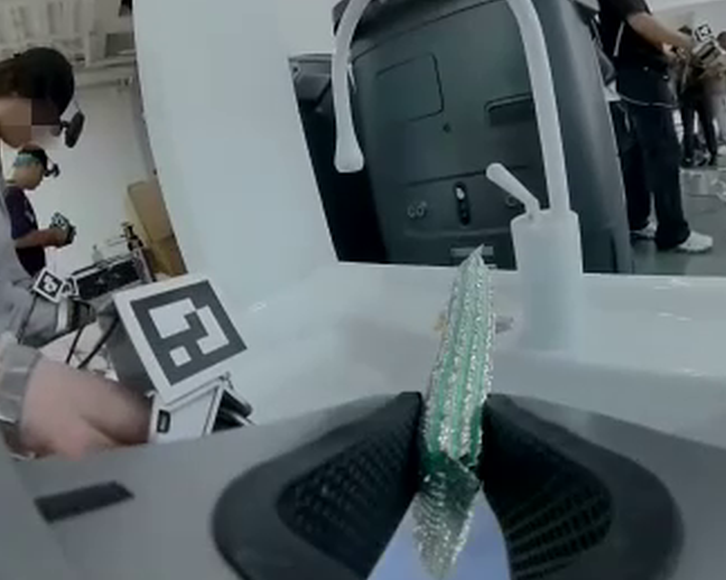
**Estimate the real-world distance between the point at <668, 381> and the point at <222, 30>. Answer in centimeters.**
76.5

**How far off is the point at <384, 305> from whoever took this picture? Answer in centimeters.**
45.9

**Find the depth of the point at <395, 258>. Answer in centimeters.**
82.3

**Would the point at <536, 276> be farther from the viewpoint than the point at <460, 354>?**
Yes

**For this image, is the point at <668, 381> less than 30 centimeters away from the camera?**
Yes

**The point at <222, 30> is how far from the camera? Answer in centimeters.**
48.9

**Calculate the distance from the point at <384, 305> to the point at <350, 372>. Answer in centimeters.**
9.7

**Tell me how far into the scene the point at <350, 372> sits, measured from the camera. Answer in centimeters.**
44.1

